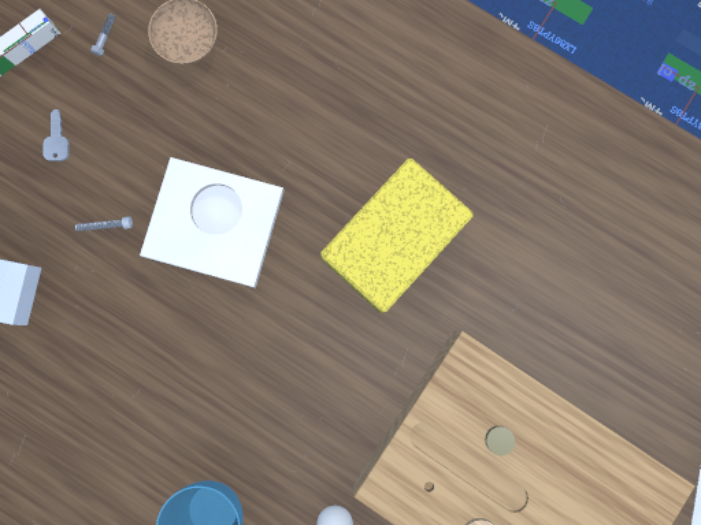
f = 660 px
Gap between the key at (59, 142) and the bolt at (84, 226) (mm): 54
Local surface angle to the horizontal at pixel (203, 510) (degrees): 0
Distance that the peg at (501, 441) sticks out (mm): 6
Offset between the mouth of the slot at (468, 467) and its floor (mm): 4
